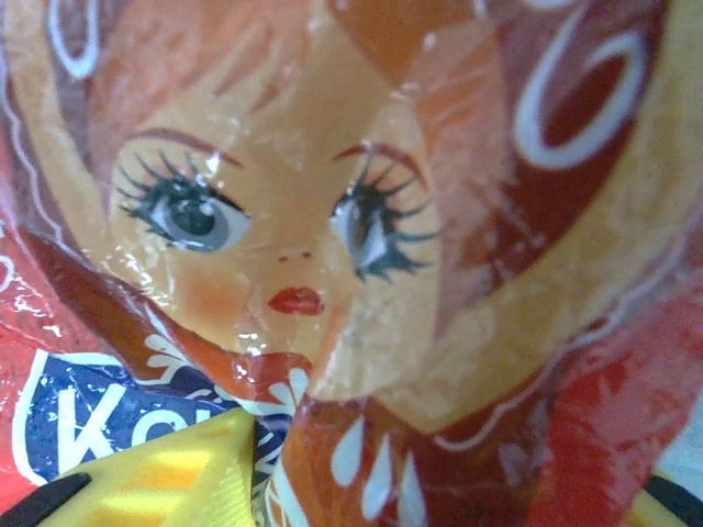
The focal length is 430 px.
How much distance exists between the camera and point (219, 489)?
6.0cm

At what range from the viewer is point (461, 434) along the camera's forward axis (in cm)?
5.3

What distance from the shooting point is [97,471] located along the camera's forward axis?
6.4 cm

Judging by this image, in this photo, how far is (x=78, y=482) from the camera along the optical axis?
61mm

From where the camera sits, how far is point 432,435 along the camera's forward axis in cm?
5.4

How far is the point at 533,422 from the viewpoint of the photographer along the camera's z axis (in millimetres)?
54

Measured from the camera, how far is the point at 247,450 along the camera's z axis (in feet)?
0.238
